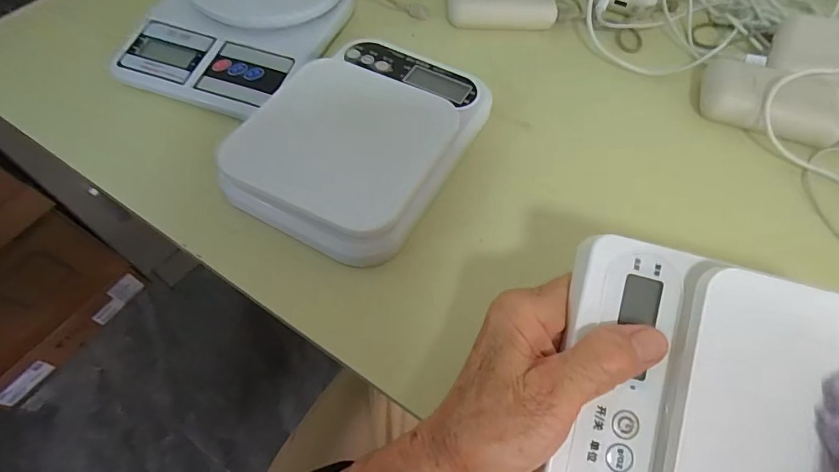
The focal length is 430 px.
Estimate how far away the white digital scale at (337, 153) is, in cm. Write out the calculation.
Edge pixels: (408, 51), (286, 233)
Actual size ≈ 16.4 cm
Size in pixels = sqrt((408 - 286)^2 + (233 - 51)^2) = 219 px
Distance from the camera = focal length * actual size / size in pixels = 430 * 16.4 / 219 = 32.2 cm
